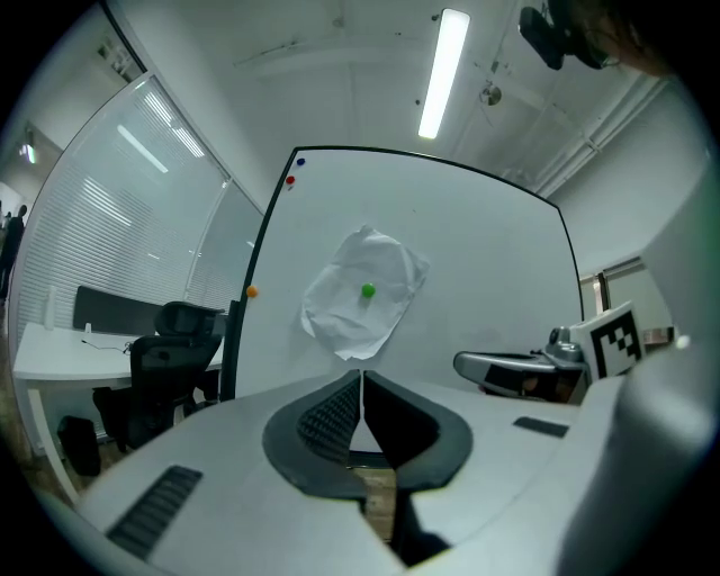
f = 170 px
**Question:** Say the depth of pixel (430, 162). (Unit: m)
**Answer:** about 0.486 m

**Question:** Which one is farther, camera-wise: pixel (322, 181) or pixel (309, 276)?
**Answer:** pixel (322, 181)

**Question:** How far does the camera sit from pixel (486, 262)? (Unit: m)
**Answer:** about 0.400 m

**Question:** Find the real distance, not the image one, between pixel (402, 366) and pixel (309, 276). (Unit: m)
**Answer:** about 0.296 m

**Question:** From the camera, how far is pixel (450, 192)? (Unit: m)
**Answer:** about 0.453 m

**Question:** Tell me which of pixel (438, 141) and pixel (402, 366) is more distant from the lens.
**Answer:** pixel (438, 141)

